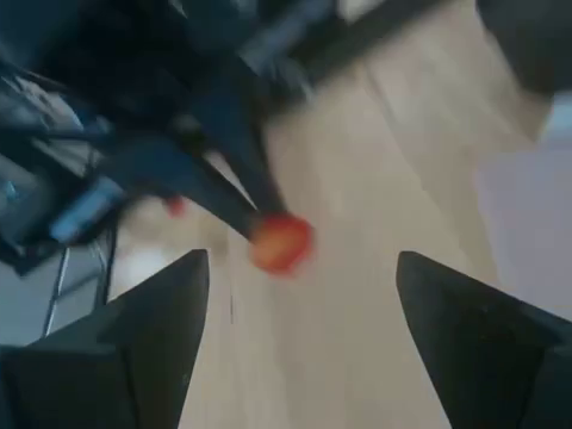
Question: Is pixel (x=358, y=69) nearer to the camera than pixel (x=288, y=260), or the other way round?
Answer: pixel (x=288, y=260)

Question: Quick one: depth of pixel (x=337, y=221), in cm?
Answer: 42.7

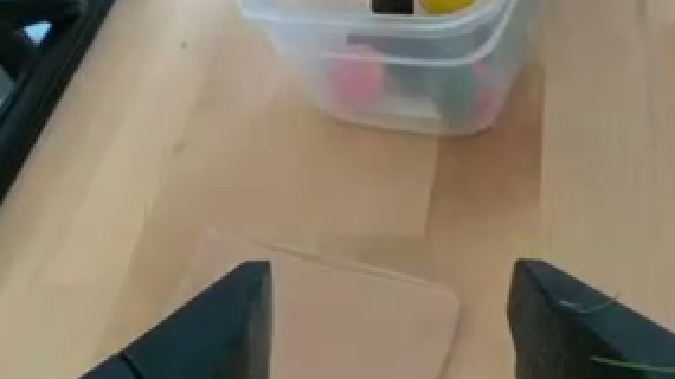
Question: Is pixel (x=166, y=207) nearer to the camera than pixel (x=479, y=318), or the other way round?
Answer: pixel (x=479, y=318)

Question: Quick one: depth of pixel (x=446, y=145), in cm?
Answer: 36.1

